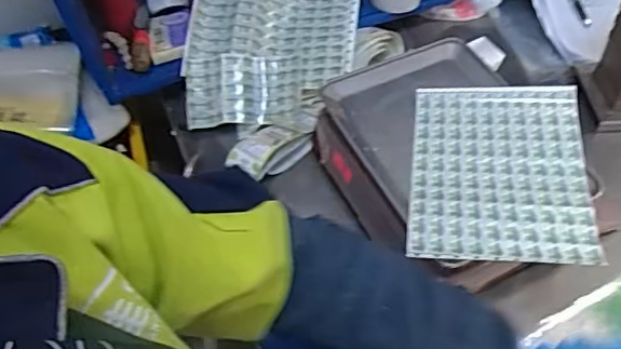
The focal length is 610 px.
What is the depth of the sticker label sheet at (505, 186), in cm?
74.2
